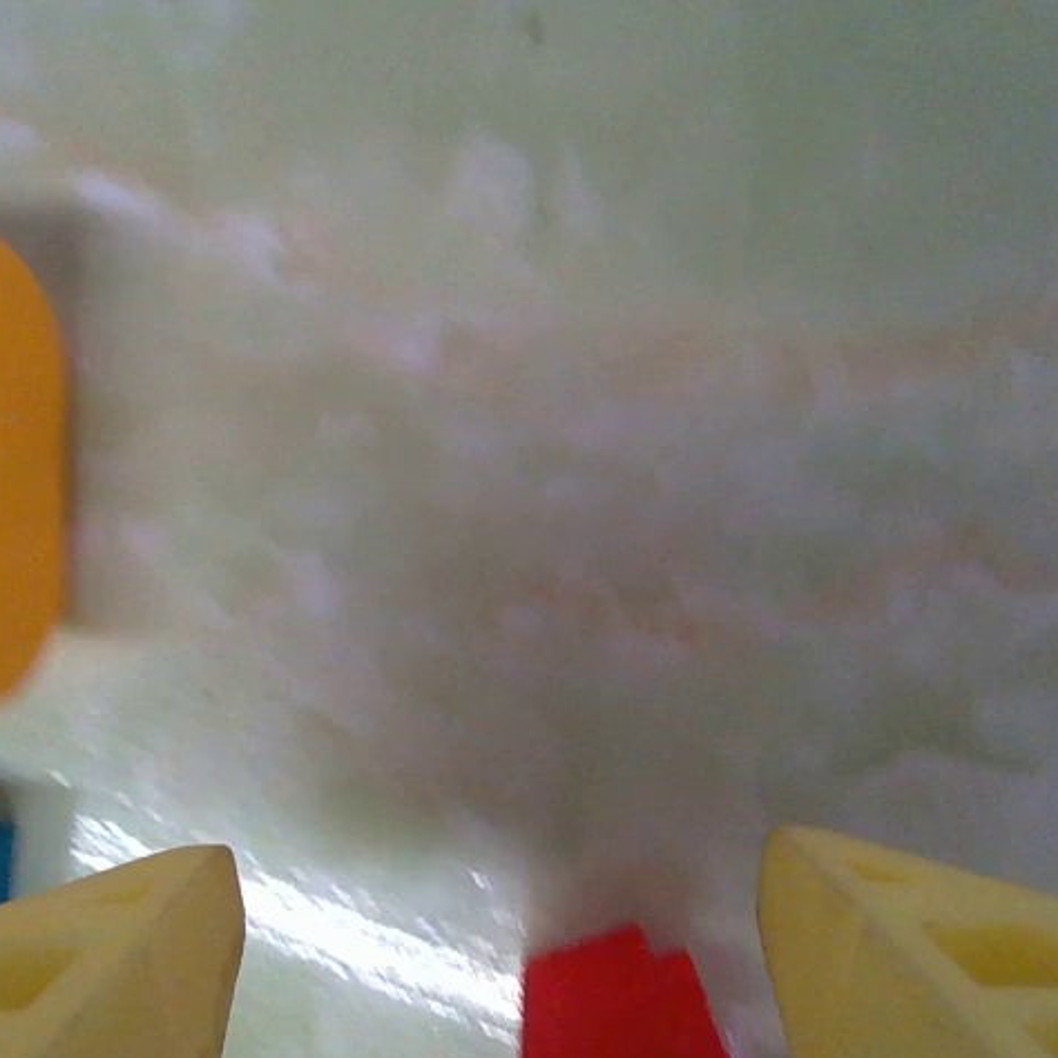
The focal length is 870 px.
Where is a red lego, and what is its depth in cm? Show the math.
Location: (619, 1003)
Endpoints: (523, 998), (706, 998)
Size in the image = 706 - 523 = 183 px
Physical size ~ 2.5 cm
Depth = focal length * physical size / size in the image = 870 * 2.5 / 183 = 11.9 cm
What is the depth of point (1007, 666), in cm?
12.7
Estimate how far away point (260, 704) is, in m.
0.135
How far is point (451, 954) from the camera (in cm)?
13.3
